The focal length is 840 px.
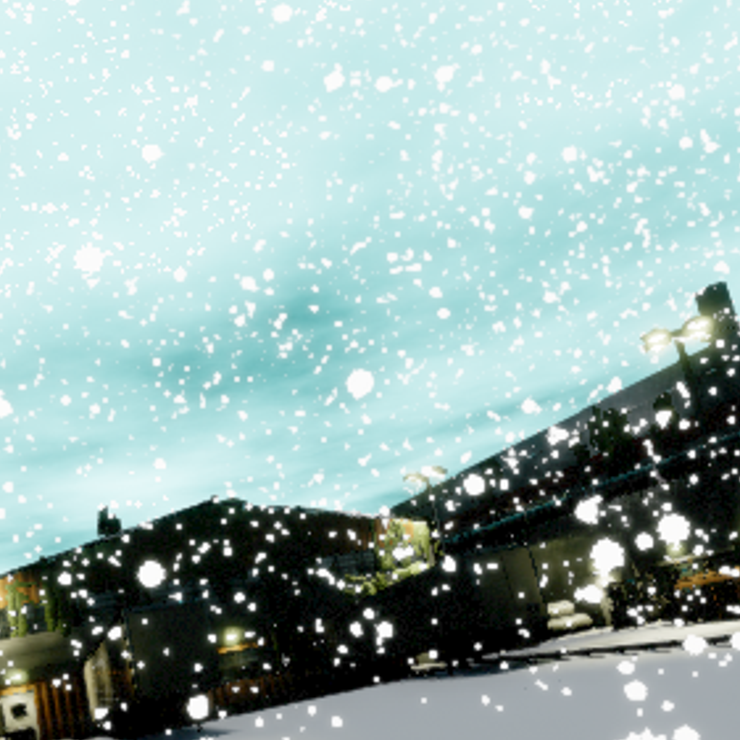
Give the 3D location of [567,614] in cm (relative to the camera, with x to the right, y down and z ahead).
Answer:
(1020, 1328, 4481)

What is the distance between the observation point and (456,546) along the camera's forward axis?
54.4 m

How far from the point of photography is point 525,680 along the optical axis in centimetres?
2366

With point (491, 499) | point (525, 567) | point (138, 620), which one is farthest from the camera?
point (491, 499)

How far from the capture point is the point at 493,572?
29.4 m

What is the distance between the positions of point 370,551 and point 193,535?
9.68m

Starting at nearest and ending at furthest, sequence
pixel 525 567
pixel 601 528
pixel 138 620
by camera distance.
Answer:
pixel 138 620 < pixel 525 567 < pixel 601 528

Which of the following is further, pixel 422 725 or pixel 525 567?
pixel 525 567

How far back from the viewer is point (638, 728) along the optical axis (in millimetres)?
12558

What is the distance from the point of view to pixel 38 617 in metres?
36.4

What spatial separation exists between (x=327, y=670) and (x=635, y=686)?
3676 cm

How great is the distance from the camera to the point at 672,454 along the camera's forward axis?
4068 centimetres

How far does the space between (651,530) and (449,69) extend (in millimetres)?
39065

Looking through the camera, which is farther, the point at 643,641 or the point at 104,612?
the point at 104,612

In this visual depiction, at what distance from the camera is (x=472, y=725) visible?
16.0 m

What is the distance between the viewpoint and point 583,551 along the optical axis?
46090 millimetres

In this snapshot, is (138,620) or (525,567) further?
(525,567)

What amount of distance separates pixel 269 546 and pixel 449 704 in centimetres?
2262

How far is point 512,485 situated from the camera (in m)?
51.5

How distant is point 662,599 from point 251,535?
19.6 metres

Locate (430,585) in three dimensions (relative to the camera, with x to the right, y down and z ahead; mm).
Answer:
(2170, 8348, 31443)

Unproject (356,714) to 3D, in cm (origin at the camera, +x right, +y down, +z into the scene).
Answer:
(-38, 967, 2229)

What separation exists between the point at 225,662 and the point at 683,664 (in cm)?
2481
